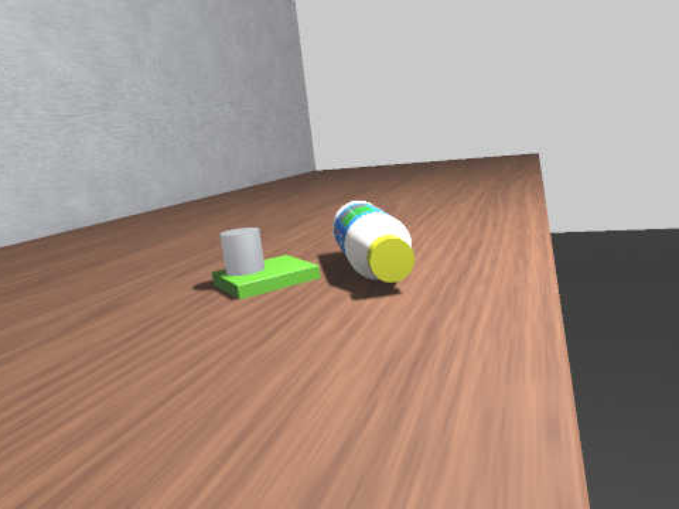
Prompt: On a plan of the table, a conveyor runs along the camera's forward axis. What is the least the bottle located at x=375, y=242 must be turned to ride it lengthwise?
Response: 6 deg.

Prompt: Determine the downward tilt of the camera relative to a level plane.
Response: 13 deg.

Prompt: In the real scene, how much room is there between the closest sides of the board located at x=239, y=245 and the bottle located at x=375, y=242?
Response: 2.2 cm.

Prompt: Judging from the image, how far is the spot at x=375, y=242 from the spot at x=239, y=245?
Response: 11.4 cm.

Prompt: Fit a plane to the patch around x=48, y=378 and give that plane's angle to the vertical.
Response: 90 deg.

